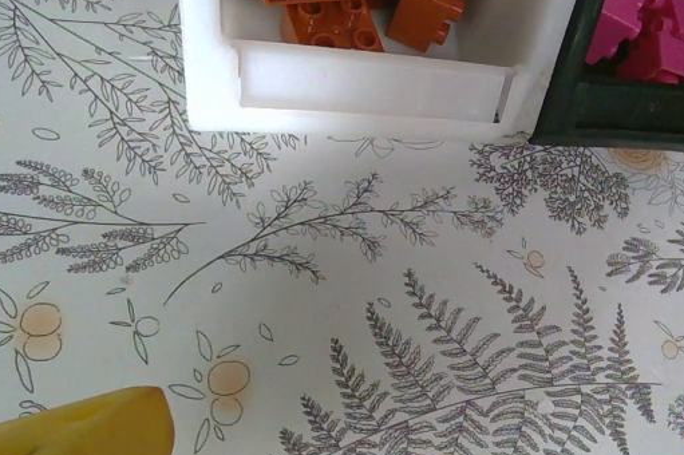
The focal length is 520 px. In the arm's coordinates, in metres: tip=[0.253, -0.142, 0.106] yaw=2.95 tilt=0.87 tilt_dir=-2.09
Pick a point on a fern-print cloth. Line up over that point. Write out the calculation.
Fern-print cloth: pixel (402, 337)
Spot straight below the gripper: (333, 410)
Offset right in the image ≈ 0.025 m
Offset up in the image ≈ 0.025 m
Image right, in the arm's axes = (cos(yaw), sin(yaw)) = (cos(2.95), sin(2.95)) = (-0.982, 0.190)
Image up, in the arm's axes = (-sin(yaw), cos(yaw)) = (-0.190, -0.982)
Move = offset right × image right + offset up × image up = 0.025 × (-0.982, 0.190) + 0.025 × (-0.190, -0.982) = (-0.029, -0.020) m
New position = tip + move = (0.253, -0.142) + (-0.029, -0.020) = (0.224, -0.162) m
Length of the move = √((-0.029)² + (-0.020)²) = 0.035 m
Lined up to begin with (within 0.02 m)? 0.035 ≥ 0.02, so no
